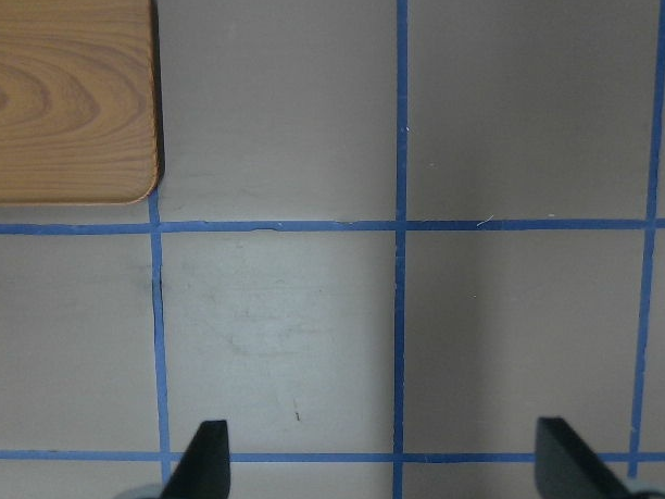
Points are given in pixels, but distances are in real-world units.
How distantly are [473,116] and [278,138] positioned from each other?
0.610 ft

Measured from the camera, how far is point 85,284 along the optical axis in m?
0.506

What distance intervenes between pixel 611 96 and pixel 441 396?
33.2 centimetres

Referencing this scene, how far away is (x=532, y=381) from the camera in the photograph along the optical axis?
0.501 metres

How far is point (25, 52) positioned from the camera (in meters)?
0.479

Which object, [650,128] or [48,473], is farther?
[48,473]

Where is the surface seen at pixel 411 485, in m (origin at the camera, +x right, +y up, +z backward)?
(0.082, -0.244, -0.519)

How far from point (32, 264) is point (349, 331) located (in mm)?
323

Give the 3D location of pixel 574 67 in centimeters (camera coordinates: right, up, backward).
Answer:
(22.6, 17.0, -46.4)

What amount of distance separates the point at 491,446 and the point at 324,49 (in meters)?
0.426

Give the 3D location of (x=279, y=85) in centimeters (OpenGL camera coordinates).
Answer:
(-5.0, 15.6, -47.6)

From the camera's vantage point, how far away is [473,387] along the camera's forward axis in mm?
504

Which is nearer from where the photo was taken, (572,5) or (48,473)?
(572,5)

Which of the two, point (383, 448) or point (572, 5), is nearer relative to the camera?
point (572, 5)

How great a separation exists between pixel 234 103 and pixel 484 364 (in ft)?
1.161

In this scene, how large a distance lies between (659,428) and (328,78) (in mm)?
480

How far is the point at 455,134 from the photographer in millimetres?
475

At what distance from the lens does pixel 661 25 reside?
0.457 m

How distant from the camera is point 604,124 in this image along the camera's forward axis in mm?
469

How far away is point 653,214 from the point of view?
1.567 ft

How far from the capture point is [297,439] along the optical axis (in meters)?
0.517
